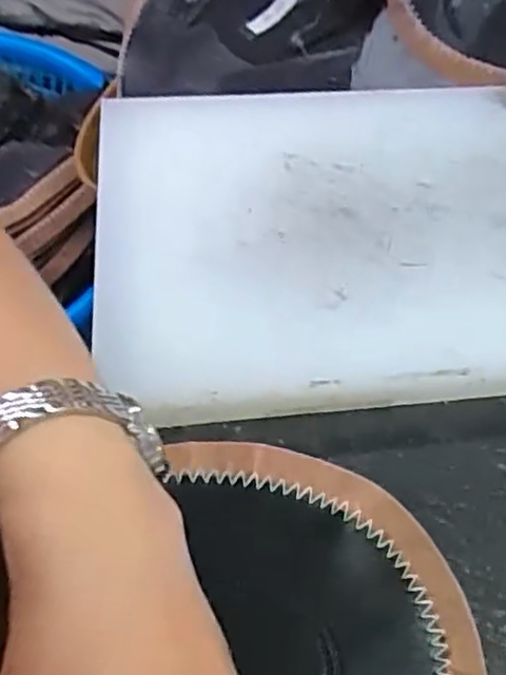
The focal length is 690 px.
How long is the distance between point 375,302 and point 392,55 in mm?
238

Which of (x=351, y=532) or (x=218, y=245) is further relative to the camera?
(x=218, y=245)

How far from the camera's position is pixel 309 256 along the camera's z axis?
0.335 meters

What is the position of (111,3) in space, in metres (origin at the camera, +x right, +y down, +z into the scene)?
(-0.200, -0.480, 1.099)

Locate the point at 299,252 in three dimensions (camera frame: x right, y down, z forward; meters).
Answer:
(0.023, -0.040, 0.338)

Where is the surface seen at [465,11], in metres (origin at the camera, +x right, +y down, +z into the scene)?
(0.141, -0.212, 0.464)

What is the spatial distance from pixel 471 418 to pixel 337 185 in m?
0.141

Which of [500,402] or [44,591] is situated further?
[500,402]

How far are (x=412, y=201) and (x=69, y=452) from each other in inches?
9.40

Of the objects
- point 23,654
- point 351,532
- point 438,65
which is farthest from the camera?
point 438,65

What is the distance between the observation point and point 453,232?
343 mm

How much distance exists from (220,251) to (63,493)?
187mm

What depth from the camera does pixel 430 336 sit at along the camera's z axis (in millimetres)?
303

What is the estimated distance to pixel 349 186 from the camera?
365 mm

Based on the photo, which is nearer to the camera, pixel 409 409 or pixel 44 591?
pixel 44 591

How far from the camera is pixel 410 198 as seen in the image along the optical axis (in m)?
0.359

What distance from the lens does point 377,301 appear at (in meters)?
0.317

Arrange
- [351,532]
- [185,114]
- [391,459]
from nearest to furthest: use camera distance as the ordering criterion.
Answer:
[351,532]
[391,459]
[185,114]

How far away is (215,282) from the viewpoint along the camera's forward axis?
0.332 m

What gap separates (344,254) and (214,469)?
124 mm

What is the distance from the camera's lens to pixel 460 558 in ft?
0.867

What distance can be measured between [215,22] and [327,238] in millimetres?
289

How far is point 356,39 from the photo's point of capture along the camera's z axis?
50.4 cm
